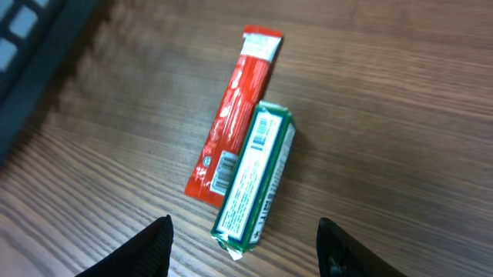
Wider than 0.5 in? I mean the green packet located at column 257, row 170. -> yes
How long would a straight line from the green packet located at column 257, row 170 to the red stick pack located at column 211, row 176 be? -> 1.9 in
Length of the green packet located at column 257, row 170 (longest side)? -> 4.0 in
What's the distance to the green packet located at column 257, row 170 from the camera position? -> 6.4 in
The red stick pack located at column 211, row 176 is how far from the camera? -> 7.6 in
